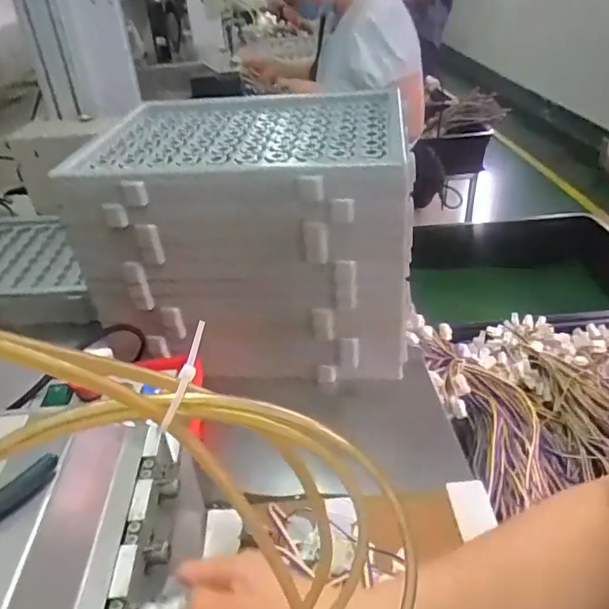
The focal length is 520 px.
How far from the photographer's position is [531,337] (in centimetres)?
89.9

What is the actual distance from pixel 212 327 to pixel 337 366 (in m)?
0.175

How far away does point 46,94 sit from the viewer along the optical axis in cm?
109.9

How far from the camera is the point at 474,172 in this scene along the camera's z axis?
2.312 m

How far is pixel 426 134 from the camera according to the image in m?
2.085

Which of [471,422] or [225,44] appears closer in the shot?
[471,422]

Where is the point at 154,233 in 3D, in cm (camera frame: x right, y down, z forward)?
(-17.3, -8.2, 60.3)

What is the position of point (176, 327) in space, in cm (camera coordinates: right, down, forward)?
(-16.9, 3.1, 69.4)

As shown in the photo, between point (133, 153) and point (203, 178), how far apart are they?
0.531 feet

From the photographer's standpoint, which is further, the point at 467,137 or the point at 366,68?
the point at 467,137

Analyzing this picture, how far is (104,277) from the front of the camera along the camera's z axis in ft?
2.120

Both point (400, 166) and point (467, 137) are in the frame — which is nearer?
point (400, 166)

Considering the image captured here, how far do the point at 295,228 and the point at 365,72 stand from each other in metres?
0.806

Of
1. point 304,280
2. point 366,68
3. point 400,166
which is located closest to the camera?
point 400,166

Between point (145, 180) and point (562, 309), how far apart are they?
1.157m

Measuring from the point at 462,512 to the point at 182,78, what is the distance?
1091 mm

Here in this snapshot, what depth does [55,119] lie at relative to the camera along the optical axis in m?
1.116

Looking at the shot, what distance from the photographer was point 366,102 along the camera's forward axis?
739mm

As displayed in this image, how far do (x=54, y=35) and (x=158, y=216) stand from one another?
694 millimetres

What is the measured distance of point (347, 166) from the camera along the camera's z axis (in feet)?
1.789

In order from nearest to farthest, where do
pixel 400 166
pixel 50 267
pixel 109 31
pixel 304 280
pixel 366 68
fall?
pixel 400 166 → pixel 304 280 → pixel 50 267 → pixel 109 31 → pixel 366 68

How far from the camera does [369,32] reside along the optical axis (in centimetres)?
116.5

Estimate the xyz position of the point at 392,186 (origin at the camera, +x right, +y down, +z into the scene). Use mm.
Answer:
(94, -126, 557)
